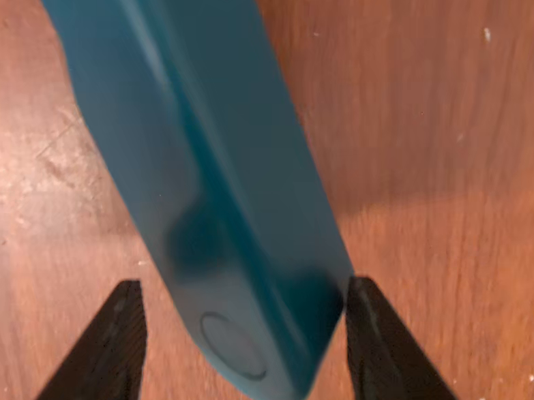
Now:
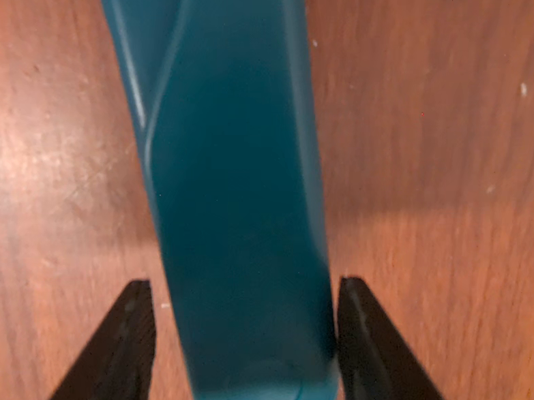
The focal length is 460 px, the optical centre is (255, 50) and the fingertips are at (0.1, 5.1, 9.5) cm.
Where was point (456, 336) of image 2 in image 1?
[436, 291]
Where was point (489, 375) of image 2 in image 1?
[471, 331]
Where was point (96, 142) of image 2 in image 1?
[66, 96]
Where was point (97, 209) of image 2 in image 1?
[71, 165]
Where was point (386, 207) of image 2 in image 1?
[357, 158]
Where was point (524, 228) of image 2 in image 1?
[497, 177]
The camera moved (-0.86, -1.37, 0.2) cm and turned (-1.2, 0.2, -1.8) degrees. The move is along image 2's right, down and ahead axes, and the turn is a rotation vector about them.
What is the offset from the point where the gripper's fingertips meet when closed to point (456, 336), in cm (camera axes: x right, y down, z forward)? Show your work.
In image 1: (436, 291)
Lens distortion: small
With the camera's turn undone = (436, 291) rotated by (1.2, -0.2, 1.8) degrees = (425, 284)
Shift in y = 284 - 336 = -52 px
Pixels from centre = 284 - 50 = 234 px
Depth = (focal length * move down - pixels from centre * move ahead) / shift = (460 * (-1.37) - 234 * 0.2) / (-52) = (-630.2 - 46.8) / (-52) = -677 / (-52) = 13.0 cm
Right of the camera ≈ 5.7 cm
Down from the camera ≈ 7.6 cm
From the fingertips = (right, down, depth) - fingertips = (5.7, 7.6, 13.0) - (0.1, 5.1, 9.5) = (5.6, 2.5, 3.5) cm
Would closing now pinch that exact spot? no
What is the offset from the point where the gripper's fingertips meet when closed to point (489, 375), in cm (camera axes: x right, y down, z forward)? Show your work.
In image 1: (471, 331)
Lens distortion: small
With the camera's turn undone = (471, 331) rotated by (1.2, -0.2, 1.8) degrees = (458, 324)
Shift in y = 324 - 375 = -51 px
Pixels from centre = 324 - 50 = 274 px
Depth = (focal length * move down - pixels from centre * move ahead) / shift = (460 * (-1.37) - 274 * 0.2) / (-51) = (-630.2 - 54.8) / (-51) = -685 / (-51) = 13.4 cm
Right of the camera ≈ 6.9 cm
Down from the camera ≈ 8.8 cm
From the fingertips = (right, down, depth) - fingertips = (6.9, 8.8, 13.4) - (0.1, 5.1, 9.5) = (6.8, 3.7, 3.9) cm
Would closing now pinch that exact spot? no
